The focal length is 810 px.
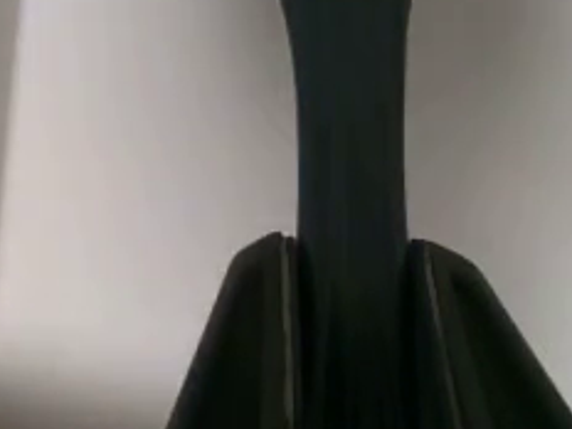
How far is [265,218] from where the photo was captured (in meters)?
0.263

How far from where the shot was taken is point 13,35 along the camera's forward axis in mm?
276

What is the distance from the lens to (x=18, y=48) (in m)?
0.278

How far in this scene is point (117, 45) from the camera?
0.890ft

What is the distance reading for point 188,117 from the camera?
267mm

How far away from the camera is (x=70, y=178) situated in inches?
11.03

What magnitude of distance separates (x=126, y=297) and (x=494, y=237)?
12.5 cm

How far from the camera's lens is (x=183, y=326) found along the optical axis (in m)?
0.275

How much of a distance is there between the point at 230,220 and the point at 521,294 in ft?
0.314

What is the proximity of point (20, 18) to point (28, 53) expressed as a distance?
1.1 cm

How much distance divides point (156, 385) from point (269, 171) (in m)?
0.086

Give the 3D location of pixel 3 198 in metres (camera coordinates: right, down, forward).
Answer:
(-0.100, -0.005, 0.286)

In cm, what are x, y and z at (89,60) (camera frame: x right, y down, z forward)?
(-6.5, -5.1, 27.4)

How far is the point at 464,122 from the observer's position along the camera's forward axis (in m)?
0.246
